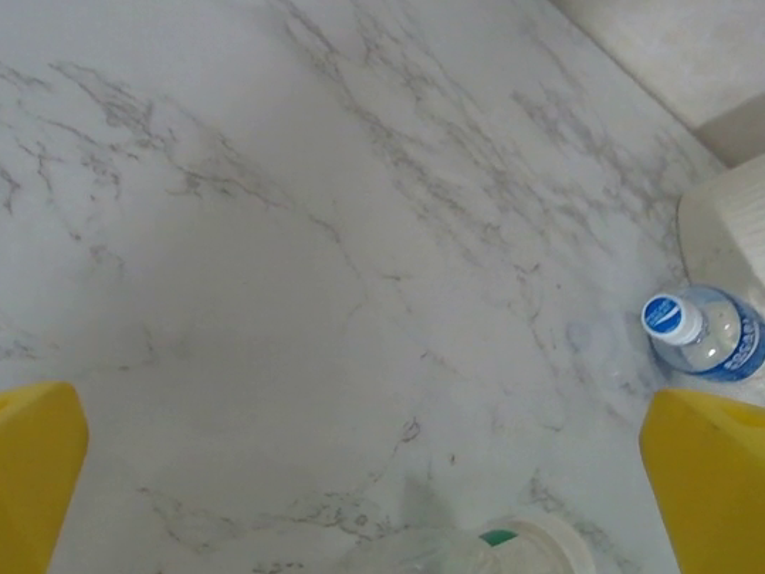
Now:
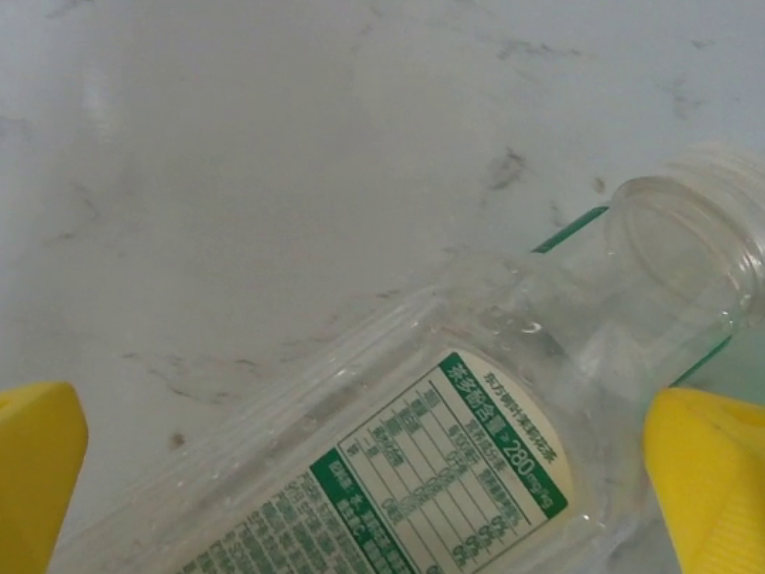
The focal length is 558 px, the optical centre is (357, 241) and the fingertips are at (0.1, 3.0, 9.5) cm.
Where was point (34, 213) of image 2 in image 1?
[104, 338]
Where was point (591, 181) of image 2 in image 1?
[449, 455]
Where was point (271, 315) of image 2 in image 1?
[255, 488]
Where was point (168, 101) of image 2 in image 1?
[229, 296]
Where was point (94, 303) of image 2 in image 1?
[129, 434]
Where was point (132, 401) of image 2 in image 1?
[134, 533]
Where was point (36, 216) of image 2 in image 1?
[104, 341]
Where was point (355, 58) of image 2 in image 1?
[349, 320]
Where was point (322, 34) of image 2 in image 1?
[334, 296]
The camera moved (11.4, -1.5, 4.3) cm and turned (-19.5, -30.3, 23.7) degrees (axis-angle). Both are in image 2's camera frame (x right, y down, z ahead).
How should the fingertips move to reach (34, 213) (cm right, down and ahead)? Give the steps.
Same point in image 1: (104, 338)
Lens distortion: small
With the camera's turn undone = (104, 338) rotated by (19.5, 30.3, -23.7) degrees = (427, 174)
Shift in x = 427 - 34 = 393 px
Pixels from centre = 427 - 357 = 70 px
Depth = (focal length × move right - pixels from centre × move ahead) / shift = (558 × 11.4 - 70 × 4.3) / 393 = (6361.2 - 301) / 393 = 6060.2 / 393 = 15.4 cm
Right of the camera = (x - centre x) × depth / focal length = (34 - 357) × 15.4 / 558 = -8.9 cm
Down from the camera = (y - centre y) × depth / focal length = (213 - 241) × 15.4 / 558 = -0.8 cm
Offset = (right, down, depth) - fingertips = (-8.9, -0.8, 15.4) - (0.1, 3.0, 9.5) = (-9.0, -3.8, 5.9) cm
Would closing now pinch that exact spot? no
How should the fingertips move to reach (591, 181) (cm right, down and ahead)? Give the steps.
Same point in image 1: (449, 455)
Lens distortion: small
With the camera's turn undone = (449, 455) rotated by (19.5, 30.3, -23.7) degrees = (859, 150)
Shift in x = 859 - 591 = 268 px
Pixels from centre = 859 - 357 = 502 px
Depth = (focal length × move right - pixels from centre × move ahead) / shift = (558 × 11.4 - 502 × 4.3) / 268 = (6361.2 - 2158.6) / 268 = 4202.6 / 268 = 15.7 cm
Right of the camera = (x - centre x) × depth / focal length = (591 - 357) × 15.7 / 558 = 6.6 cm
Down from the camera = (y - centre y) × depth / focal length = (181 - 241) × 15.7 / 558 = -1.7 cm
Offset = (right, down, depth) - fingertips = (6.6, -1.7, 15.7) - (0.1, 3.0, 9.5) = (6.5, -4.7, 6.2) cm
Would closing now pinch that exact spot? no
